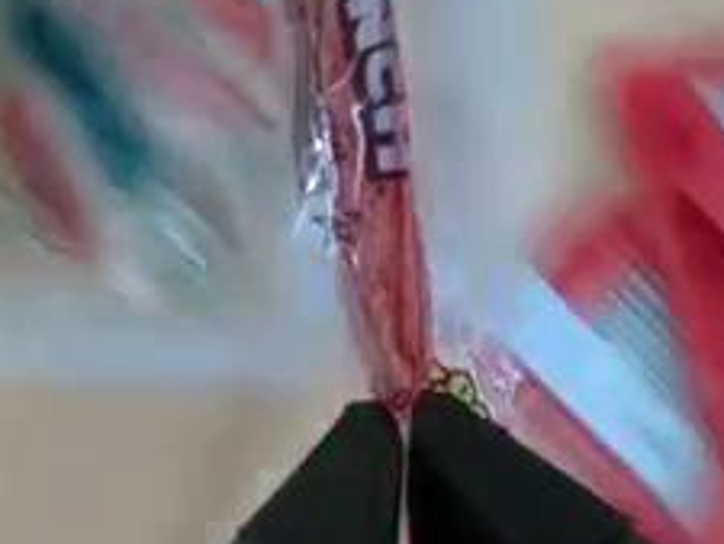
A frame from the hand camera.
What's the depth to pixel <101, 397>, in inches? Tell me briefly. The depth of pixel <101, 397> is 8.8 inches.
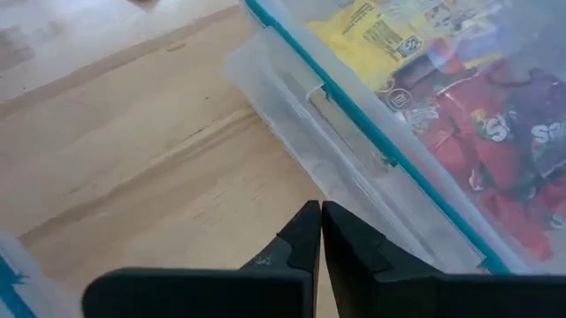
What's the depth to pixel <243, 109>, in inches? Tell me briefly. The depth of pixel <243, 109> is 8.6 inches.
